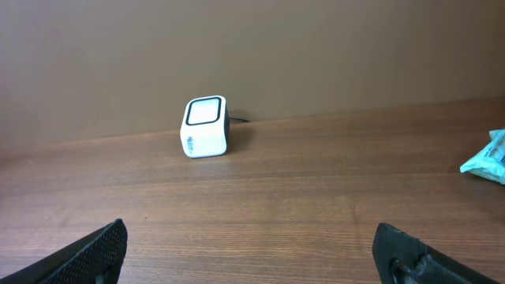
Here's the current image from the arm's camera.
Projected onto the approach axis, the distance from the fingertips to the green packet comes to 22 centimeters.
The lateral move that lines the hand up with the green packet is 31 centimeters to the right.
